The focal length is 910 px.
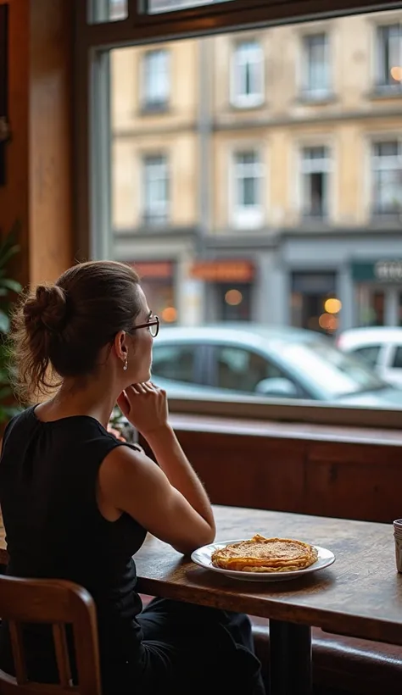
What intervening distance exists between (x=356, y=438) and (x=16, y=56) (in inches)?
84.4

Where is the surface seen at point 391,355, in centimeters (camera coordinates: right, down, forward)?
(101, 4, 480)

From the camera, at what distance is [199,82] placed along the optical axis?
9.18 m

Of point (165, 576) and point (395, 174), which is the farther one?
point (395, 174)

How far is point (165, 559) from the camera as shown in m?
2.00

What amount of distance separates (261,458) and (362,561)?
1.24 metres

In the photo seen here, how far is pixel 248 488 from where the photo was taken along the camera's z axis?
10.6 ft

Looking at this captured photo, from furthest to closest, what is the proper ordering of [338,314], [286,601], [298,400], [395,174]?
1. [395,174]
2. [338,314]
3. [298,400]
4. [286,601]

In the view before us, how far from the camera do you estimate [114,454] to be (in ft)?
5.67

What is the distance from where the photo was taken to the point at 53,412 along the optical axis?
6.16ft

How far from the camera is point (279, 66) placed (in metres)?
7.25

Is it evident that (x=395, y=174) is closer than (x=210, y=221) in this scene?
Yes

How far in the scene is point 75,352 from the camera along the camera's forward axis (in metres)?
1.87

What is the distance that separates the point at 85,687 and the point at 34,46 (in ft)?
9.62

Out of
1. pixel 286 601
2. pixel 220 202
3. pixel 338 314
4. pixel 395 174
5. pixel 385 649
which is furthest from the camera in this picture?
pixel 220 202

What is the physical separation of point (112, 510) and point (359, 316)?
4.66 metres

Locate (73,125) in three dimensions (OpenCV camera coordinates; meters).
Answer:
(-0.57, -0.99, 4.04)

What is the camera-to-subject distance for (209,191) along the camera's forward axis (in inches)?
414

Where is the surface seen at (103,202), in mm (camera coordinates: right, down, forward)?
(-442, -657, 4129)

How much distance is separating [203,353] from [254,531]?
9.22 ft

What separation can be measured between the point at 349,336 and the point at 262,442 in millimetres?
2072

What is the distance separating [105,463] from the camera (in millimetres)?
1727

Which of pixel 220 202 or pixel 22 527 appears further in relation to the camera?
pixel 220 202
